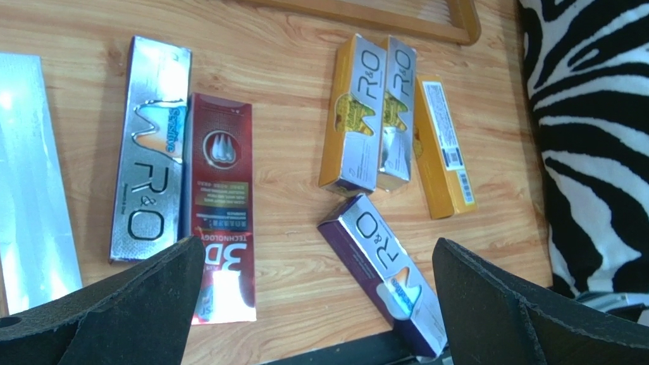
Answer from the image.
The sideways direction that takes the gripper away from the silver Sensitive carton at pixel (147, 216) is right.
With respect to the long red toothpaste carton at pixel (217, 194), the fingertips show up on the right side of the frame.
